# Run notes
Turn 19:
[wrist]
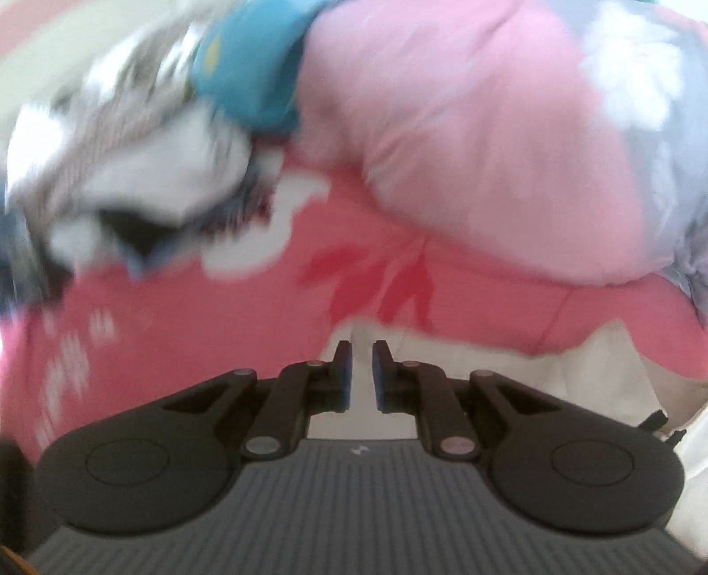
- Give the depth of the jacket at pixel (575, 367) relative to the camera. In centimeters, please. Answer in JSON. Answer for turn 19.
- {"answer_cm": 19}
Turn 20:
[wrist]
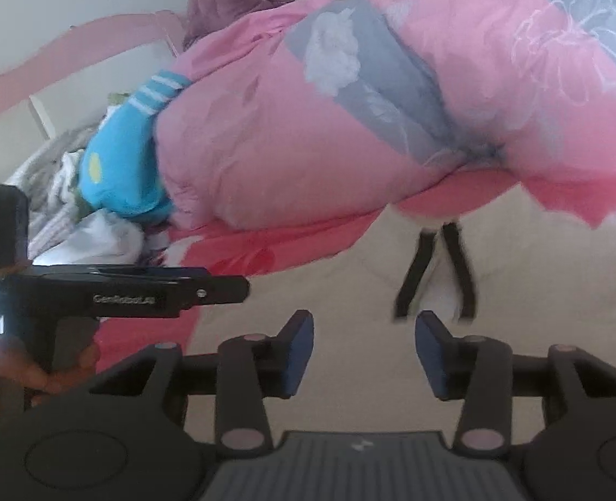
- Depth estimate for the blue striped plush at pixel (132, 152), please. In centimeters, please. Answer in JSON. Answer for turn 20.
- {"answer_cm": 62}
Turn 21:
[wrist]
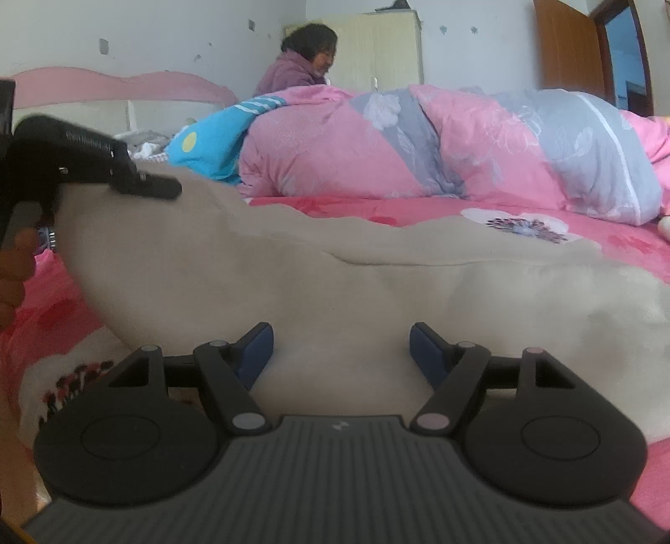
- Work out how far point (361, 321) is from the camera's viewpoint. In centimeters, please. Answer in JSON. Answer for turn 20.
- {"answer_cm": 34}
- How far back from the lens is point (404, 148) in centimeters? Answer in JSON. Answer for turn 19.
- {"answer_cm": 24}
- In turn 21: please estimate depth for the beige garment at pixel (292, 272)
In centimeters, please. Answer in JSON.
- {"answer_cm": 19}
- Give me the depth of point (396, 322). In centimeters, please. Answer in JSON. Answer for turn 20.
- {"answer_cm": 32}
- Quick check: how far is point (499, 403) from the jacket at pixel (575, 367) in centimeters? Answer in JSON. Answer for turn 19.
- {"answer_cm": 17}
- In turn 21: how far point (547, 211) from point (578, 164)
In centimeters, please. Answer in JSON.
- {"answer_cm": 12}
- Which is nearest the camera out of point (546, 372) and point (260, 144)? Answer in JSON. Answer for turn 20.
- {"answer": "point (546, 372)"}
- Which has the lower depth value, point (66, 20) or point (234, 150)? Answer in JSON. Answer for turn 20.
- {"answer": "point (234, 150)"}
